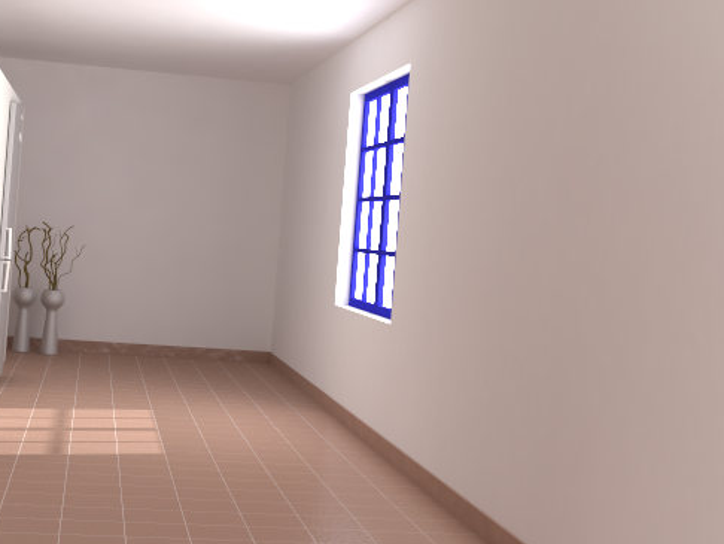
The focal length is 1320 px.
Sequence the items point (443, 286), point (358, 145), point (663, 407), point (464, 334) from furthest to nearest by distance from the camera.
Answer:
point (358, 145) > point (443, 286) > point (464, 334) > point (663, 407)

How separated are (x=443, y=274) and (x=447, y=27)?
124 centimetres

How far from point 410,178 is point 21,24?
3.72 m

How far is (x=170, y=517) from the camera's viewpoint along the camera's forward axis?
5244 millimetres

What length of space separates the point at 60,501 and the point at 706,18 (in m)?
3.22

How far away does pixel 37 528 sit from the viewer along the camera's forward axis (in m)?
4.89

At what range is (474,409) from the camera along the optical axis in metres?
5.59

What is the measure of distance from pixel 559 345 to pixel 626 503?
0.79 metres

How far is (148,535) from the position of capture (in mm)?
4911

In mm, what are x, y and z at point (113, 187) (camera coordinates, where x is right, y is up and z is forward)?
(-2178, 746, 11539)

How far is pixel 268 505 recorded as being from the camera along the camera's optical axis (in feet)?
18.5

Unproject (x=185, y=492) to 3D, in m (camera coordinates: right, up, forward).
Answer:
(-0.77, -0.96, 5.77)

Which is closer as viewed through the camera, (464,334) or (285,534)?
(285,534)

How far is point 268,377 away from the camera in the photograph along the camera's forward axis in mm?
10620

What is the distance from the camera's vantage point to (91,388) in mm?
9082

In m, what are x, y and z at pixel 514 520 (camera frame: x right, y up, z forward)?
(0.57, -0.93, 4.98)

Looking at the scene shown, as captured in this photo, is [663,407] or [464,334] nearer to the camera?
[663,407]

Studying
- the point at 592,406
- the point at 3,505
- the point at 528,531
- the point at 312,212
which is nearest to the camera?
the point at 592,406

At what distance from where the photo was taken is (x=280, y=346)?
36.9 feet

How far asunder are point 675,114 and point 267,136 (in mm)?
8188

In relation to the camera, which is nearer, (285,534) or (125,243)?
(285,534)

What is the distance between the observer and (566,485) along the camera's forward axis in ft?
14.7

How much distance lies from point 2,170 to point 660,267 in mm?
5677
